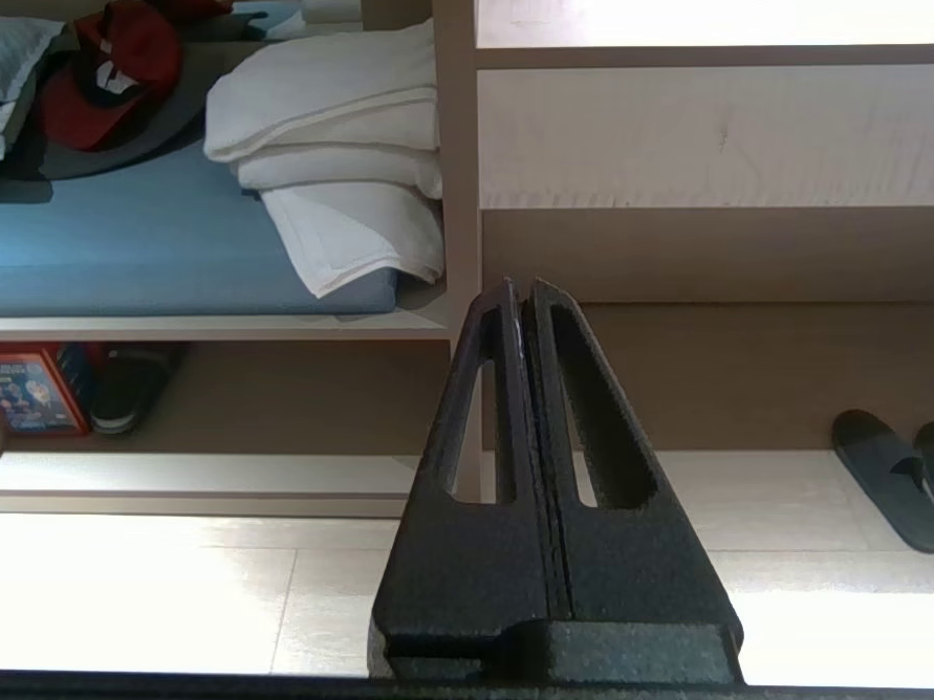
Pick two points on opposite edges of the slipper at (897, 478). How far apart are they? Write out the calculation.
Physical size ≈ 10.6 cm
Endpoints: (871, 499), (923, 459)
Size in pixels = sqrt((923 - 871)^2 + (499 - 459)^2) = 66 px
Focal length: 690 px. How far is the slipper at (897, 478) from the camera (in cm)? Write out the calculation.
Distance from the camera = focal length * physical size / size in pixels = 690 * 10.6 / 66 = 110.8 cm
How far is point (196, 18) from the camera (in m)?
1.107
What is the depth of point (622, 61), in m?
0.604
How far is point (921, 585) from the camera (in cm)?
101.9
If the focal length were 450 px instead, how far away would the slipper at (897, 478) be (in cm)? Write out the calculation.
Distance from the camera = focal length * physical size / size in pixels = 450 * 10.6 / 66 = 72.3 cm
